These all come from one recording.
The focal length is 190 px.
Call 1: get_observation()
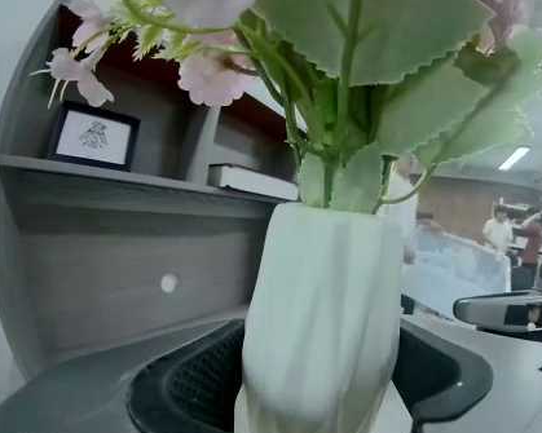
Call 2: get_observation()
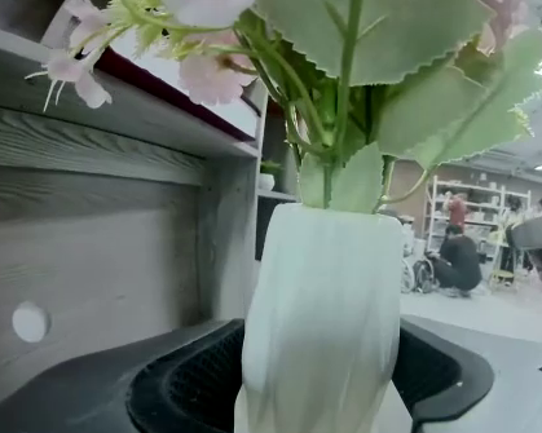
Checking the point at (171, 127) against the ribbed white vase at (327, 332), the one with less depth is the ribbed white vase at (327, 332).
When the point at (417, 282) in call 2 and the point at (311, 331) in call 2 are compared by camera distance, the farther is the point at (417, 282) in call 2.
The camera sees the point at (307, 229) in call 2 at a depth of 3.1 inches.
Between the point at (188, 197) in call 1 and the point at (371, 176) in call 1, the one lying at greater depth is the point at (188, 197) in call 1.
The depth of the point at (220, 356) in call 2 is 3.2 inches.
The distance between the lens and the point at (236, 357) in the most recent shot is 3.6 inches.
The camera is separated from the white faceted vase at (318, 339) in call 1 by 2.8 inches.
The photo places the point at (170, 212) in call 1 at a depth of 16.7 inches.
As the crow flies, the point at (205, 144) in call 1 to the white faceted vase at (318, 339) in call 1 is 14.2 inches.
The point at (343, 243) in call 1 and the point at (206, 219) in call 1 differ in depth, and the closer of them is the point at (343, 243) in call 1.
